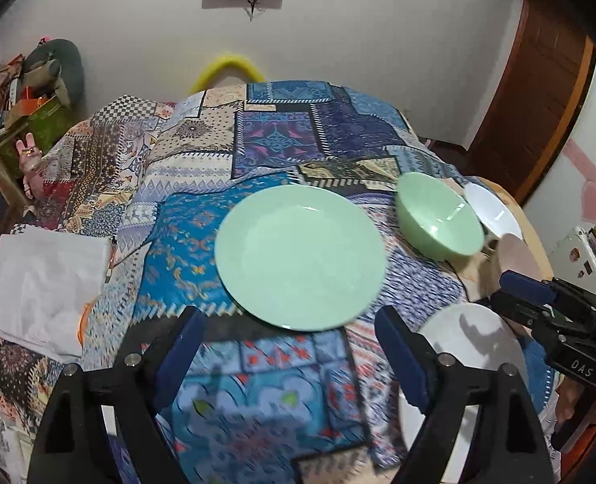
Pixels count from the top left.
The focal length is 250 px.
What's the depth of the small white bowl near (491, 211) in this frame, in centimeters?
about 36.1 centimeters
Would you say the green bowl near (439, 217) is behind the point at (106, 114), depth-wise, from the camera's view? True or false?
false
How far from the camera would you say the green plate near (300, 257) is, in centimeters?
about 26.8 centimeters
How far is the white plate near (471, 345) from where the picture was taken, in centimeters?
about 20.6 centimeters
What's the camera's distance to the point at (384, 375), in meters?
about 0.193 meters
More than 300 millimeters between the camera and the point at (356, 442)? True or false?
false
